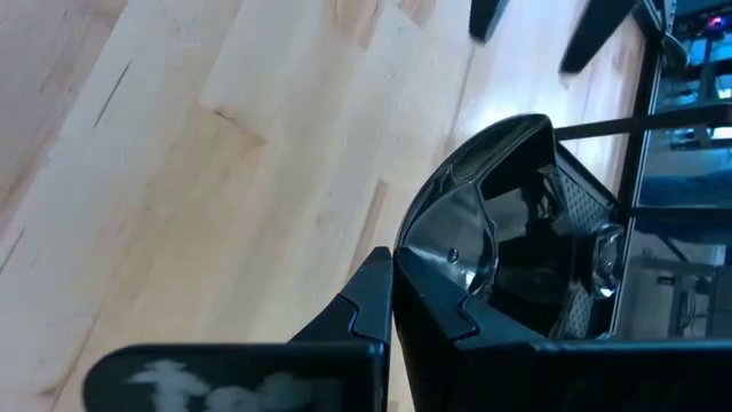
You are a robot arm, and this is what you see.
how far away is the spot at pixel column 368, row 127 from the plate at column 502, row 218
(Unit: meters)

0.153 m

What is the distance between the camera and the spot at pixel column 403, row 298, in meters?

0.089 m

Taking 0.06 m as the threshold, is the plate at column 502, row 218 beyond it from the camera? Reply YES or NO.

YES

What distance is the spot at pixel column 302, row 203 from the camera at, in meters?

0.240 m

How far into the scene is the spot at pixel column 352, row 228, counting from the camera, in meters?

0.264 m

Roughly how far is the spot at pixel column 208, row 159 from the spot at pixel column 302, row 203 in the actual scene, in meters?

0.062 m

